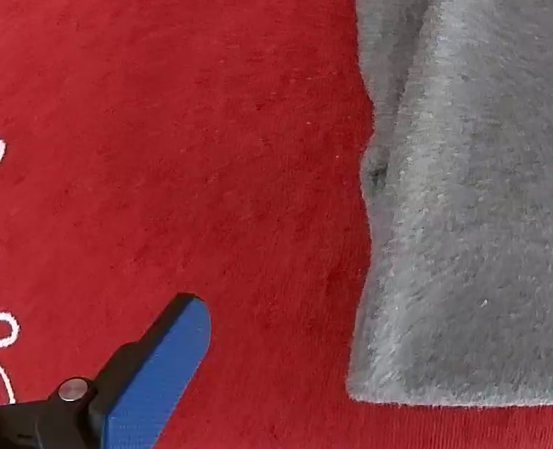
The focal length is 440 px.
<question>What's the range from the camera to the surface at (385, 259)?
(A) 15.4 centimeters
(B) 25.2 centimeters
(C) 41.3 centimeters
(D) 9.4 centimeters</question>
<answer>(A) 15.4 centimeters</answer>
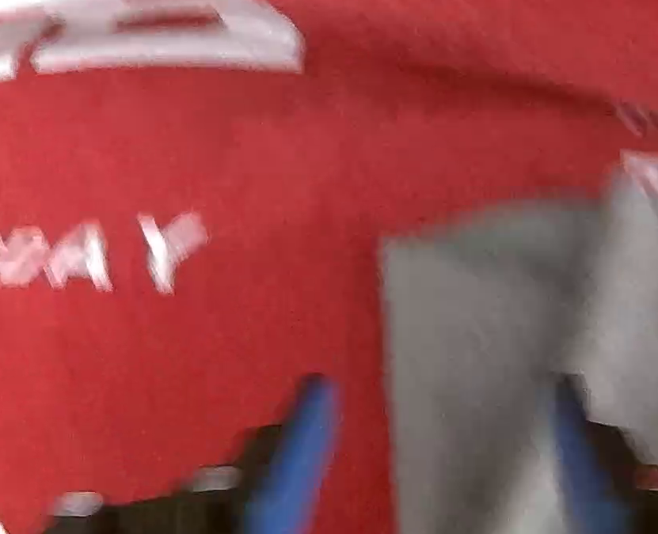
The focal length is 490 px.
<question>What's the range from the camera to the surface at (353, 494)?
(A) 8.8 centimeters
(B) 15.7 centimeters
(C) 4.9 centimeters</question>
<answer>(B) 15.7 centimeters</answer>
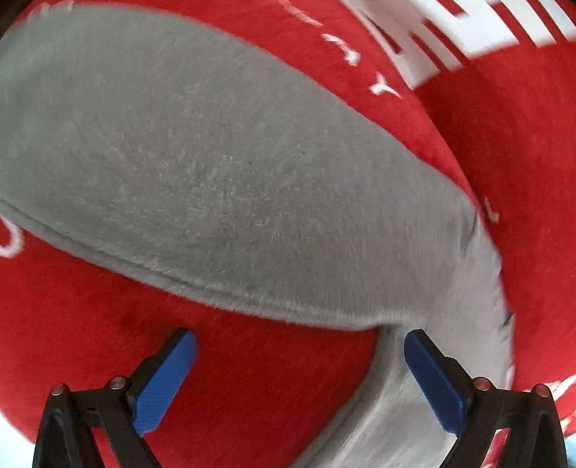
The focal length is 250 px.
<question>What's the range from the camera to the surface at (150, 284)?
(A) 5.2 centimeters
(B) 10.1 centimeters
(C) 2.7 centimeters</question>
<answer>(B) 10.1 centimeters</answer>
